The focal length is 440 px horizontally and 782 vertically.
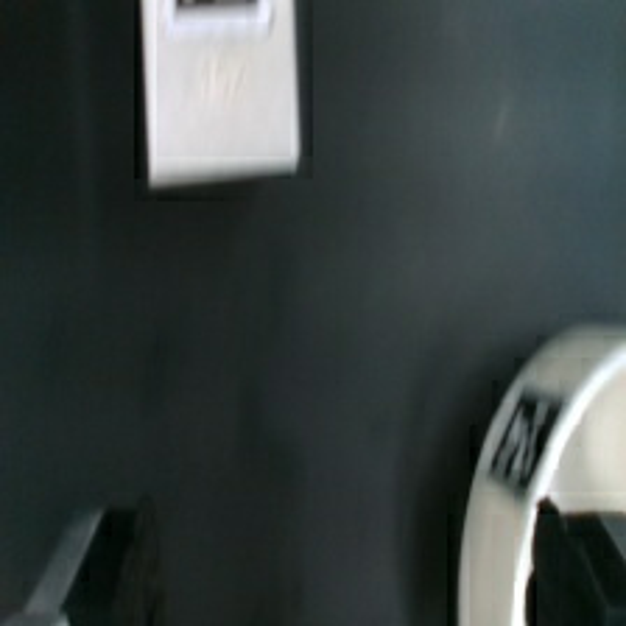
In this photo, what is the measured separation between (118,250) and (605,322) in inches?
6.77

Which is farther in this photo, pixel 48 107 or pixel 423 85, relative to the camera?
pixel 423 85

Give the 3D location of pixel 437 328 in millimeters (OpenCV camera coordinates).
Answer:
(42, 4, 154)

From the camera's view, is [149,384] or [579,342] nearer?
[149,384]

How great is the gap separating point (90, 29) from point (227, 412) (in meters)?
0.078

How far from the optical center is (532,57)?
0.161 metres

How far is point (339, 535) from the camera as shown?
148 millimetres

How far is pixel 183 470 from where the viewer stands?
0.141 meters

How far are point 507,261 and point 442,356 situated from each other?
0.102 ft

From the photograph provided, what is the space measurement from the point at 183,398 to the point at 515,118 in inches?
5.02

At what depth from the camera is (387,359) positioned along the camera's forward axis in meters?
0.151

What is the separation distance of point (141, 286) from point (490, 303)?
0.388 feet

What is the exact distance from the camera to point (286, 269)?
0.476 feet

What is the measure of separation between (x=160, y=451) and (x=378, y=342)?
0.074 m

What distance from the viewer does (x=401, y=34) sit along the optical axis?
0.497 feet

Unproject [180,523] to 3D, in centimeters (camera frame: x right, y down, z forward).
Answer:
(-4.4, 3.8, 14.0)

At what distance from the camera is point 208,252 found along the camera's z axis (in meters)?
0.140

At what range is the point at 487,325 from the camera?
0.516 ft

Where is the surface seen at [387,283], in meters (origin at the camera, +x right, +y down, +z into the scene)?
(0.024, -0.005, 0.151)

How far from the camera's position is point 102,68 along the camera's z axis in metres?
0.135

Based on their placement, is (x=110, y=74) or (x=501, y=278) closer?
(x=110, y=74)
